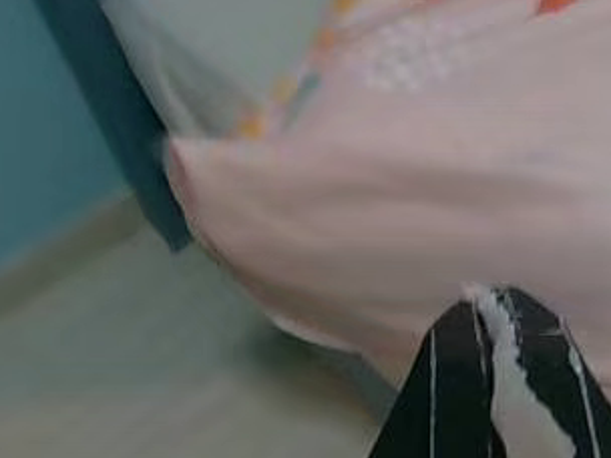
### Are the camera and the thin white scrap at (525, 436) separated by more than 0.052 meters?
Yes.

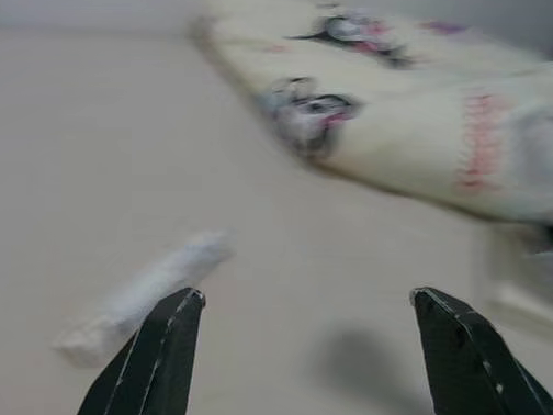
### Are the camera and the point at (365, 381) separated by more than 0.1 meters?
Yes.

